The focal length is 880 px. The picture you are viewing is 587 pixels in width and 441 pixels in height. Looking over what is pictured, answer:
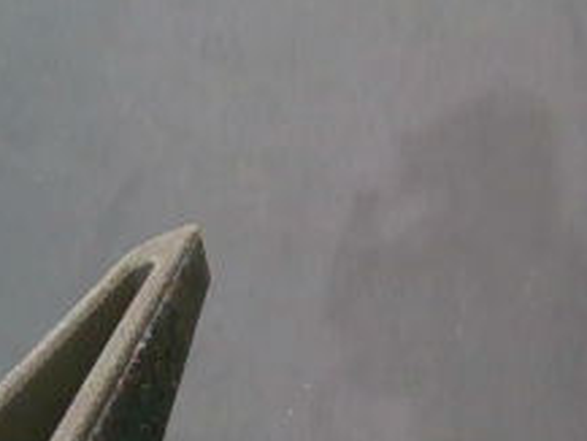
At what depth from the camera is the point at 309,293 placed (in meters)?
0.35

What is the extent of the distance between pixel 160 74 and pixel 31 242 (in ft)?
0.29

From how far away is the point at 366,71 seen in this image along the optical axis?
37.3 cm

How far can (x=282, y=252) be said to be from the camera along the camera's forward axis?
0.36 meters

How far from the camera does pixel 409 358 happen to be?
328 mm

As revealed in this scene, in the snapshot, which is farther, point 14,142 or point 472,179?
point 14,142

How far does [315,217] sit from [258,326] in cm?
4.8

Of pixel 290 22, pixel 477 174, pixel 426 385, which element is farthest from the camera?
pixel 290 22

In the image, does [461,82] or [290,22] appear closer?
[461,82]

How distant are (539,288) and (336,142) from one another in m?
0.10

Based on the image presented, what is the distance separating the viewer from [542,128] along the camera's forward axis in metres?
0.34

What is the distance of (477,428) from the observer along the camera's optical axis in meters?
0.31

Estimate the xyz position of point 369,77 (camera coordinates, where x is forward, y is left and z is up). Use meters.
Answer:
(0.372, -0.033, 0.060)

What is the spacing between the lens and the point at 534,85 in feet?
1.16

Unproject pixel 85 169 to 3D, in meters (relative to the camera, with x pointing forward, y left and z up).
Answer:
(0.390, 0.083, 0.020)

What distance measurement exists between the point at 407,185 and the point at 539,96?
0.215 ft

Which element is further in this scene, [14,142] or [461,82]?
[14,142]

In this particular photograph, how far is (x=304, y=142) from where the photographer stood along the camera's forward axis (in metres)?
0.37

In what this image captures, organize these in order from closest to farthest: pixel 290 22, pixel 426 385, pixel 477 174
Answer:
pixel 426 385 → pixel 477 174 → pixel 290 22

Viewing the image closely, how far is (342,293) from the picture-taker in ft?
1.13

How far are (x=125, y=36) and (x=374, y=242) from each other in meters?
0.15

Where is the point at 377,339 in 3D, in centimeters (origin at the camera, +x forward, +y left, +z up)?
(33.4, -3.3, -4.6)
